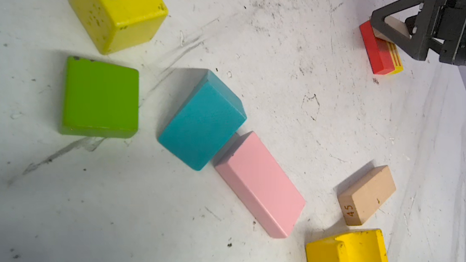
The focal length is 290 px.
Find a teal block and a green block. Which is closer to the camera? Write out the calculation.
Teal block: at (209, 117), depth ≈ 15.6 cm
Green block: at (100, 103), depth ≈ 12.7 cm
Compare the depths: 12.7 < 15.6
Answer: green block
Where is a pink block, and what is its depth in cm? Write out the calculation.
Location: (249, 169)
Edges: (232, 147), (294, 224)
Apparent size = √((294 - 232)² + (224 - 147)²) = 99 px
Physical size ≈ 6.2 cm
Distance = focal length × physical size / apparent size = 290 × 6.2 / 99 = 18.2 cm
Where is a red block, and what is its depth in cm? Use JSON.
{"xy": [378, 50], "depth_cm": 33.7}
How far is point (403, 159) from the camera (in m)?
0.342
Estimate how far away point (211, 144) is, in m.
0.160
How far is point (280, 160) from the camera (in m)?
0.210
